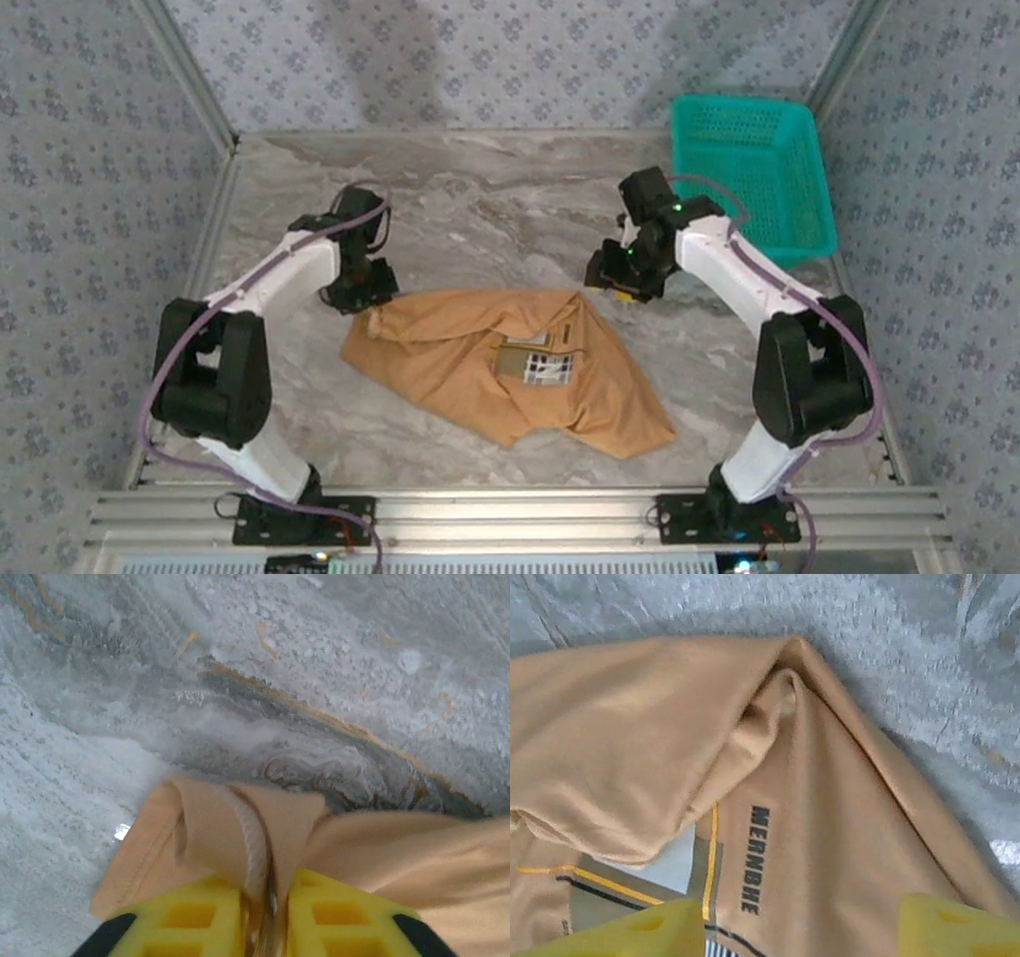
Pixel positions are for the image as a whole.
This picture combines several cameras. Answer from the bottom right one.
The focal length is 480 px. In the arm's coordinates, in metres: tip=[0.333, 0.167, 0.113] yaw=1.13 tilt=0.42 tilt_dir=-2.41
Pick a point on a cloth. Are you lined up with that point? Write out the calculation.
Cloth: pixel (586, 738)
Spot straight below the gripper: (890, 775)
Offset right in the picture ~ -0.127 m
Offset up in the picture ~ 0.005 m
Picture right, in the arm's axes = (cos(yaw), sin(yaw)) = (cos(1.13), sin(1.13)) = (0.427, 0.904)
Picture up, in the arm's axes = (-sin(yaw), cos(yaw)) = (-0.904, 0.427)
Move = offset right * picture right + offset up * picture up = -0.127 * (0.427, 0.904) + 0.005 * (-0.904, 0.427) = (-0.059, -0.113) m
Target = tip + move = (0.333, 0.167) + (-0.059, -0.113) = (0.274, 0.054) m
Length of the move = sqrt((-0.059)**2 + (-0.113)**2) = 0.127 m
Lined up (within 0.02 m)? 0.127 >= 0.02, so no
